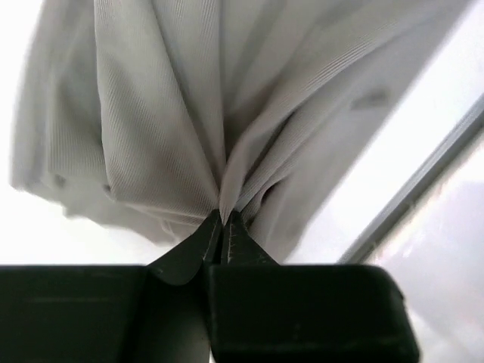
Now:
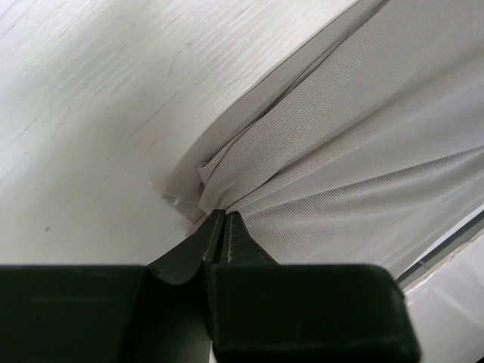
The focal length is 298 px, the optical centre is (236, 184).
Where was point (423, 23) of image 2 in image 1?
out of view
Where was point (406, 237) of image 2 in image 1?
[339, 176]
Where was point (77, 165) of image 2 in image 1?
out of view
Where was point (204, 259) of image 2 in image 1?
on the gripper
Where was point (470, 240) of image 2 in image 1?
[460, 158]
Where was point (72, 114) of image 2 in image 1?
out of view
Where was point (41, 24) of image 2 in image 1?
out of view
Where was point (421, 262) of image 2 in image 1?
[405, 198]
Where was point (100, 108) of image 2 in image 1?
out of view
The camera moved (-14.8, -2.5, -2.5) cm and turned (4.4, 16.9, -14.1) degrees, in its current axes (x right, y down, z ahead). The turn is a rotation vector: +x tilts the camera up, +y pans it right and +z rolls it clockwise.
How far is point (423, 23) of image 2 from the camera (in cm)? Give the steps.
In image 1: out of view, so can't triangulate
Estimated depth ≈ 15.5 cm
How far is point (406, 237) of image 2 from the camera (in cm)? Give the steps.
In image 1: (339, 176)
Lens distortion: small
With the camera's turn undone = (339, 176) rotated by (-4.4, -16.9, 14.1) degrees = (244, 212)
Disparity in x = 244 - 406 = -162 px
Pixels from centre = 244 - 236 = 8 px
Depth = (focal length × move right - pixels from centre × move ahead) / disparity = (298 × (-14.8) - 8 × (-2.5)) / (-162) = (-4410.4 - (-20)) / (-162) = -4390.4 / (-162) = 27.1 cm
